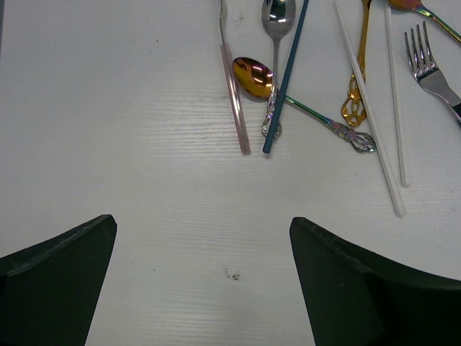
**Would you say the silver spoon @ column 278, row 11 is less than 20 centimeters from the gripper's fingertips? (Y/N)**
N

